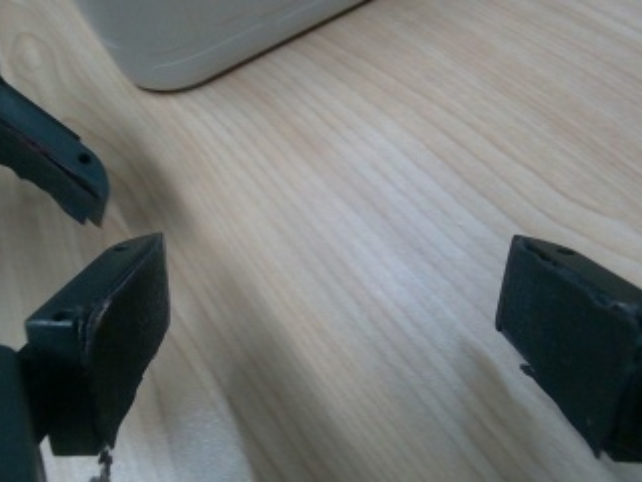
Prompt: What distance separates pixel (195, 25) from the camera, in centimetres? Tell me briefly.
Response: Depth: 16.8 cm.

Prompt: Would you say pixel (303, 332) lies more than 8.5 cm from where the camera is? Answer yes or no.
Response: Yes.

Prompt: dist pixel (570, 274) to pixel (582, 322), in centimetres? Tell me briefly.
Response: 0.9 cm

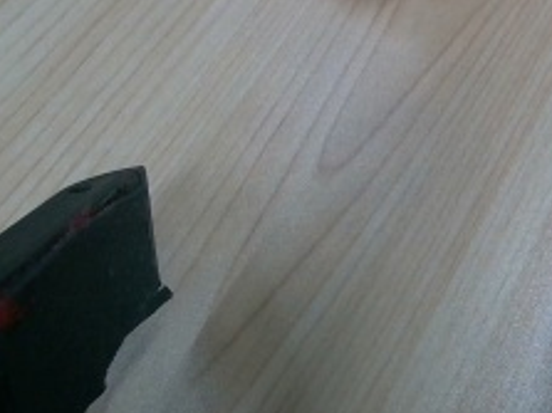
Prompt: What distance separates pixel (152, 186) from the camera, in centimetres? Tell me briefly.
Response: Depth: 12.9 cm.

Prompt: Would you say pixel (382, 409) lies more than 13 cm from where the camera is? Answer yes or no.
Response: No.

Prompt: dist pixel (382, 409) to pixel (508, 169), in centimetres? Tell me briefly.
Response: 5.7 cm

